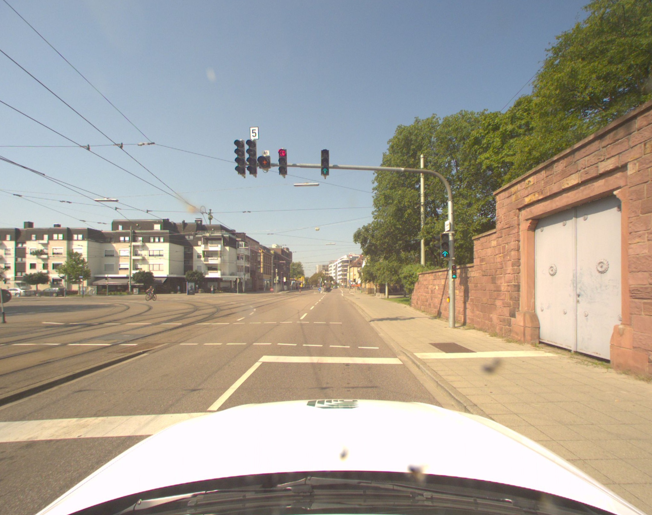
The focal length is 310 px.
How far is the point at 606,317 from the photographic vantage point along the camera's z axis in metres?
5.33

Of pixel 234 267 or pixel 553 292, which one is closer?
pixel 553 292

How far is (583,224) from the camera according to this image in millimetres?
5969

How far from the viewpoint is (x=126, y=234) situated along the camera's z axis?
2449 inches

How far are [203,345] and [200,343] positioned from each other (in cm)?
50

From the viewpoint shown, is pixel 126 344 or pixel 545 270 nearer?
pixel 545 270

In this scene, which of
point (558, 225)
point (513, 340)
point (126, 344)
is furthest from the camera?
point (126, 344)

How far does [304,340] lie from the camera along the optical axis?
8336 mm

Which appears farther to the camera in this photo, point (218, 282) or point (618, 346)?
point (218, 282)

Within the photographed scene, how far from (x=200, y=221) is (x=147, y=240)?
1414 cm

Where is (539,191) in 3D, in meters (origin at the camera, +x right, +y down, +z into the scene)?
(4.64, -1.39, 6.87)

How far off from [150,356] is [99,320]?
10176 mm

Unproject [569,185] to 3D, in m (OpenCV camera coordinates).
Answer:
(4.61, -1.32, 5.97)

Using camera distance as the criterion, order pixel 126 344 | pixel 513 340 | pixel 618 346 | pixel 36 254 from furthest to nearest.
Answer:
1. pixel 36 254
2. pixel 126 344
3. pixel 513 340
4. pixel 618 346

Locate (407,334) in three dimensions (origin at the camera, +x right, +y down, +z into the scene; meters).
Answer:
(2.50, 2.38, 9.37)

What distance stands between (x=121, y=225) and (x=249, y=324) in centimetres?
6752

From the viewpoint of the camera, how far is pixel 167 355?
6965mm

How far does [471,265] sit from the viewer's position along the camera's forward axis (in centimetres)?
1020

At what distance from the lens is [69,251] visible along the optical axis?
5035 cm

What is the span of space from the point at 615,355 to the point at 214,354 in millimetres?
7477

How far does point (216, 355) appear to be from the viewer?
6.86 metres

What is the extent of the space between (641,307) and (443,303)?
8583mm

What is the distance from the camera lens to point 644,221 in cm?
447
